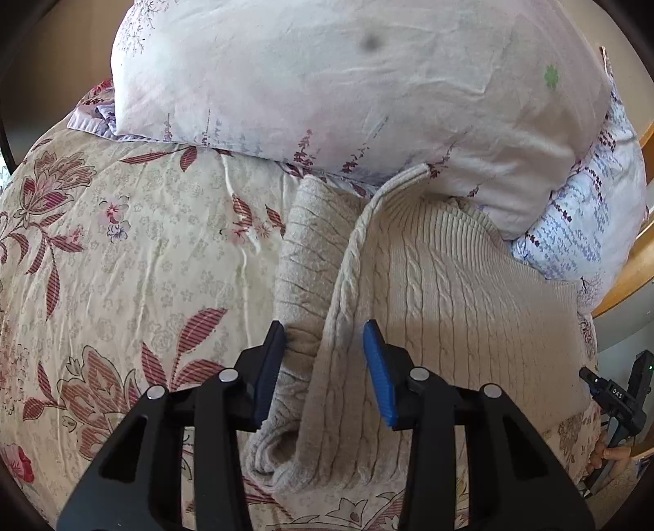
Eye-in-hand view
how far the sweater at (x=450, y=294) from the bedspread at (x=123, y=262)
22.7cm
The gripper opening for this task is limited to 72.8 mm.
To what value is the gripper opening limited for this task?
The gripper opening is limited to 72.8 mm.
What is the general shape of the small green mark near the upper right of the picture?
Clover-like
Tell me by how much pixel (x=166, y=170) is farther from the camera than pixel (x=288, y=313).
3.3cm
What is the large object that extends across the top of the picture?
It is a pale pillow with a floral pattern.
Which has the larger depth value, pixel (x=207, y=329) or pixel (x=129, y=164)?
pixel (x=129, y=164)
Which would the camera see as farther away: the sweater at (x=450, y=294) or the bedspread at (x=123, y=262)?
the sweater
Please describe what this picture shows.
A folded cream knitted garment lies on a bed with floral bedding and pillows, with black gripper jaws in the foreground and part of another gripper held by a hand at the right.
